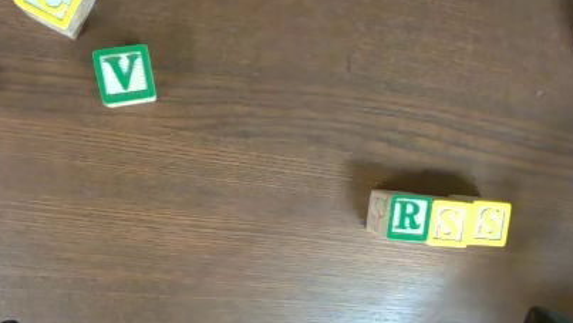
(1) I'd like to know the width of the green-faced cube at (121,61). Measure in inches. No need to be exact.
Solution: 1in.
(2) What's the range from the camera to the green-faced cube at (121,61)? Measure in inches. No need to be exact.
Solution: 10in.
